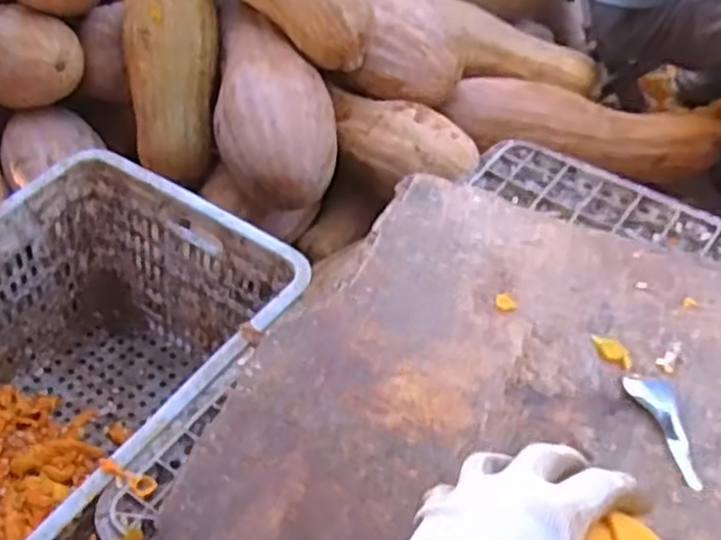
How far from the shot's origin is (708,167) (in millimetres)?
1212

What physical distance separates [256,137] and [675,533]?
610 millimetres

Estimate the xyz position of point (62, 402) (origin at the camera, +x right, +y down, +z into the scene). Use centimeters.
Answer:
(-39.5, 17.4, 95.2)

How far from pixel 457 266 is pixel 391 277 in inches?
2.78

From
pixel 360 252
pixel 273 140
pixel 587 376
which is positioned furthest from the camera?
pixel 273 140

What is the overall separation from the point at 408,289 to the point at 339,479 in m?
0.226

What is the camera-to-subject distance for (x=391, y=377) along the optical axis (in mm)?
710

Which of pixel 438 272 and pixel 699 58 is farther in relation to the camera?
pixel 699 58

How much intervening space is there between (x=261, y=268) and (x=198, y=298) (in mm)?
137

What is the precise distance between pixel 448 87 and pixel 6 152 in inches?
25.19

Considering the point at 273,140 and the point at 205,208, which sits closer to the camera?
the point at 205,208

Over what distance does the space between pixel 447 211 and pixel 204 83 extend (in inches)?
16.01

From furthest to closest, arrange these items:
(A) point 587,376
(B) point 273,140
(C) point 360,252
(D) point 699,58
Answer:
(D) point 699,58 → (B) point 273,140 → (C) point 360,252 → (A) point 587,376

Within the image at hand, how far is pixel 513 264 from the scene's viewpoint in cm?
83.5

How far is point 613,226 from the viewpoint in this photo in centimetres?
92.3

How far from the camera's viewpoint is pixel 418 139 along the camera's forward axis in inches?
41.90

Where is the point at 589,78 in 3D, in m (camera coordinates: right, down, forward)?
(0.313, -0.270, 1.263)

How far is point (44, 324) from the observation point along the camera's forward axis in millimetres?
955

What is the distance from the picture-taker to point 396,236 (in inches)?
33.17

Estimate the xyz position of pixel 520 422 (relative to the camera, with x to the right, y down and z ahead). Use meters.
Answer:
(0.132, 0.135, 0.701)

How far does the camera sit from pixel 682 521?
2.160ft

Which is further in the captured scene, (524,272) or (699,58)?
(699,58)

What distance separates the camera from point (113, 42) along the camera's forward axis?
110.3cm
